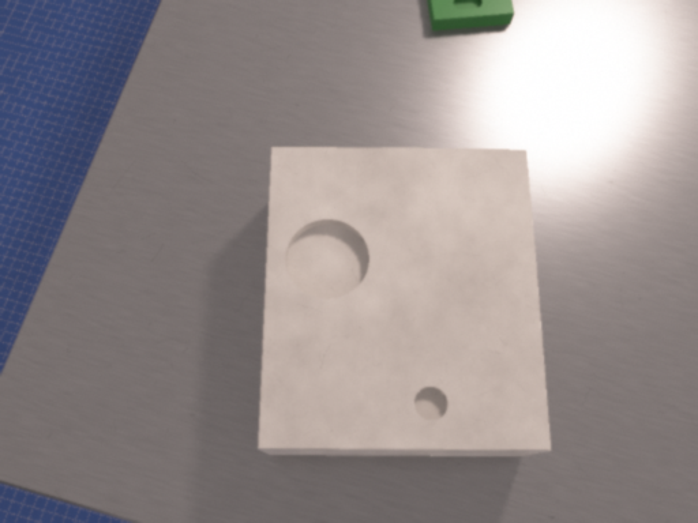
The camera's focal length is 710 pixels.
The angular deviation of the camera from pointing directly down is 18 degrees.
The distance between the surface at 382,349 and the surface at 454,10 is 302mm.
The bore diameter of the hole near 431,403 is 20mm.
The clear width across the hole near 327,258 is 53mm.
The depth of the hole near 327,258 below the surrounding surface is 9mm.
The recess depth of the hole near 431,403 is 7mm.
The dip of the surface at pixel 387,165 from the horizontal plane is 0 degrees.
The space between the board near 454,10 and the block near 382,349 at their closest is 144mm.
